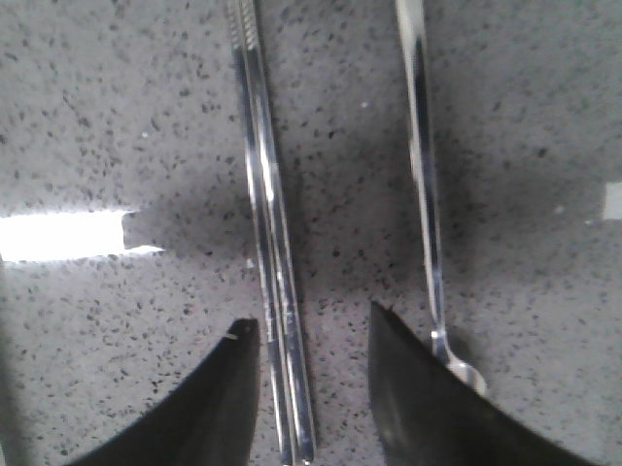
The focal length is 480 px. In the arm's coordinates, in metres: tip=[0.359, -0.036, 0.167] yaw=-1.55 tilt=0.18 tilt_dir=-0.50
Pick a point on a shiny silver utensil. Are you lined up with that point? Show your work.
Shiny silver utensil: at (290, 385)
Going straight down, the gripper lands at: (304, 282)
Offset right in the picture: about -0.006 m
Offset up in the picture: about -0.040 m
Picture right, in the arm's axes = (cos(yaw), sin(yaw)) = (cos(-1.55), sin(-1.55)) = (0.021, -1.000)
Picture up, in the arm's axes = (-sin(yaw), cos(yaw)) = (1.000, 0.021)
Move = offset right * picture right + offset up * picture up = -0.006 * (0.021, -1.000) + (-0.040) * (1.000, 0.021) = (-0.040, 0.005) m
New position = tip + move = (0.359, -0.036) + (-0.040, 0.005) = (0.319, -0.031) m
Distance to move = sqrt((-0.040)^2 + 0.005^2) = 0.040 m
Lined up (within 0.02 m)? 0.040 >= 0.02, so no
